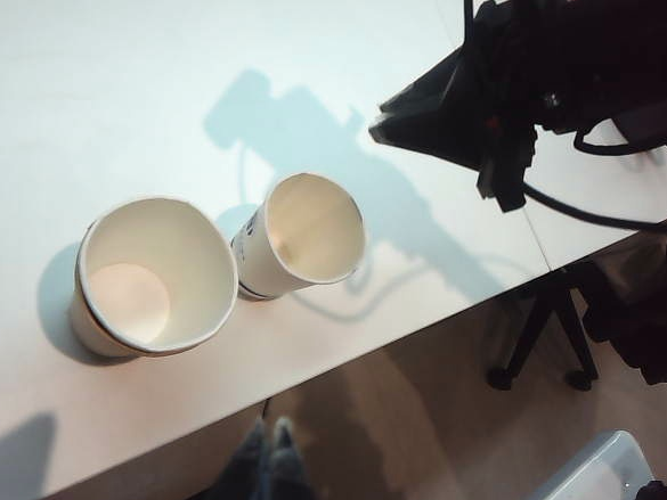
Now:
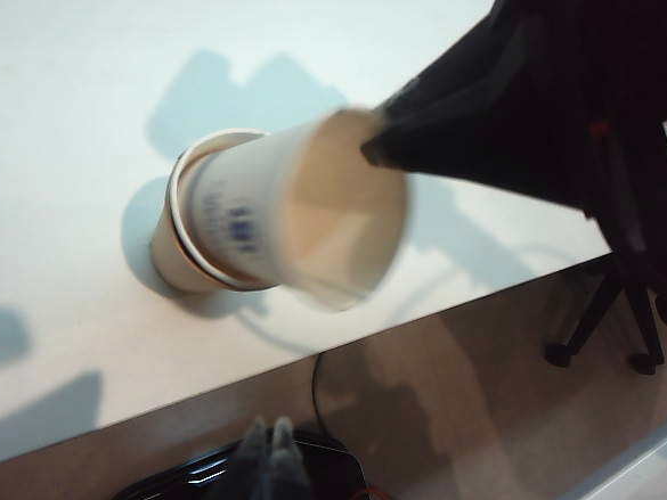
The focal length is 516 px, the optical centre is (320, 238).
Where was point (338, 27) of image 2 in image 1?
[254, 88]
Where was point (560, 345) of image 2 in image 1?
[501, 369]
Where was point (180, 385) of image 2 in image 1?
[106, 455]
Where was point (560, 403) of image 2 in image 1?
[506, 426]
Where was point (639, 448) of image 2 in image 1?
[566, 467]
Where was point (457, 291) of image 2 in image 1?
[383, 331]
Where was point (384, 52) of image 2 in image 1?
[300, 110]
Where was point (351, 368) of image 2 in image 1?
[300, 411]
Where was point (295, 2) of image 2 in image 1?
[211, 67]
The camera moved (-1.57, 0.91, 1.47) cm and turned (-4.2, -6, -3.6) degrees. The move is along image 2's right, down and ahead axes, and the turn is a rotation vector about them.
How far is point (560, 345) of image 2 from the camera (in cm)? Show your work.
In image 1: (501, 369)
Lens distortion: small
With the camera's turn undone = (501, 369) rotated by (4.2, 6, 3.6) degrees = (553, 347)
Disparity in x = 553 - 560 = -7 px, too small to triangulate
Estimated depth: about 167.8 cm
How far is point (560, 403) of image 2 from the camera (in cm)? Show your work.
In image 1: (506, 426)
Lens distortion: small
With the camera's turn undone = (506, 426) rotated by (4.2, 6, 3.6) degrees = (553, 404)
Disparity in x = 553 - 560 = -7 px, too small to triangulate
Estimated depth: about 165.3 cm
